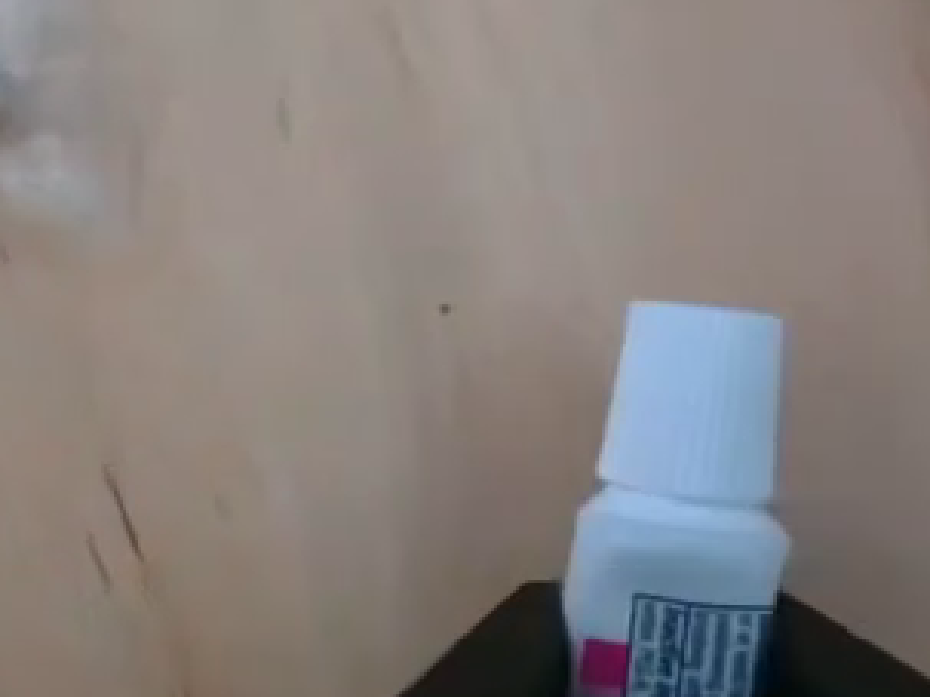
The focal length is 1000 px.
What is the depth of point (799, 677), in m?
0.083
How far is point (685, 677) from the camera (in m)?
0.087
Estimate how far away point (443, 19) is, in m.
0.110
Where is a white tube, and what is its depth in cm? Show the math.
Location: (679, 535)
Edges: (576, 652), (763, 661)
Size in the image = √((763 - 576)² + (661 - 652)²) = 187 px
True size ≈ 1.7 cm
Depth = focal length × true size / size in the image = 1000 × 1.7 / 187 = 9.1 cm
